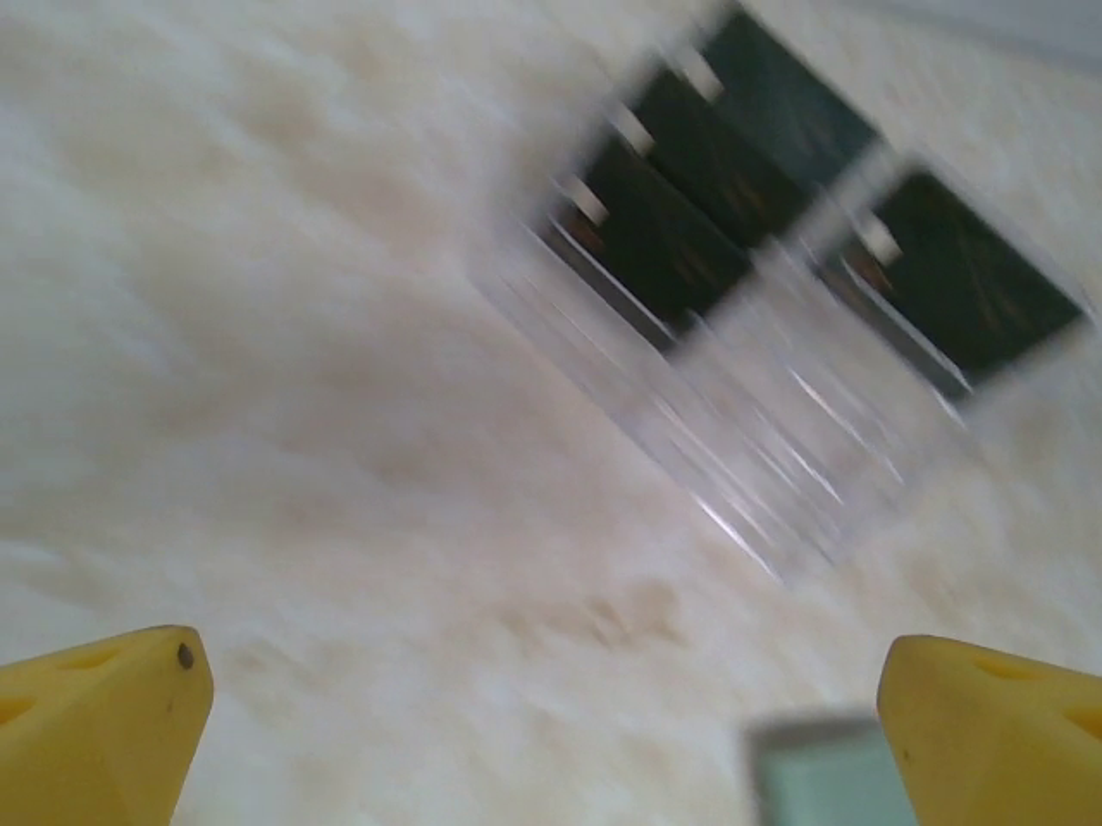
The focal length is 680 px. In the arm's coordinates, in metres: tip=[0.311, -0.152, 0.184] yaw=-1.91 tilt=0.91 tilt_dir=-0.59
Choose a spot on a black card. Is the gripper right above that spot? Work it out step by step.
Black card: pixel (977, 305)
Where the gripper would land: (398, 697)
Error right in the image ~ 0.190 m
Error up in the image ~ 0.137 m
Image right, in the arm's axes = (cos(yaw), sin(yaw)) = (cos(-1.91), sin(-1.91)) = (-0.333, -0.943)
Image up, in the arm's axes = (-sin(yaw), cos(yaw)) = (0.943, -0.333)
Move = error right * image right + error up * image up = 0.190 * (-0.333, -0.943) + 0.137 * (0.943, -0.333) = (0.066, -0.225) m
Goal = tip + move = (0.311, -0.152) + (0.066, -0.225) = (0.377, -0.377) m
Length of the move = sqrt(0.066**2 + (-0.225)**2) = 0.234 m
Lined up (within 0.02 m)? 0.234 >= 0.02, so no
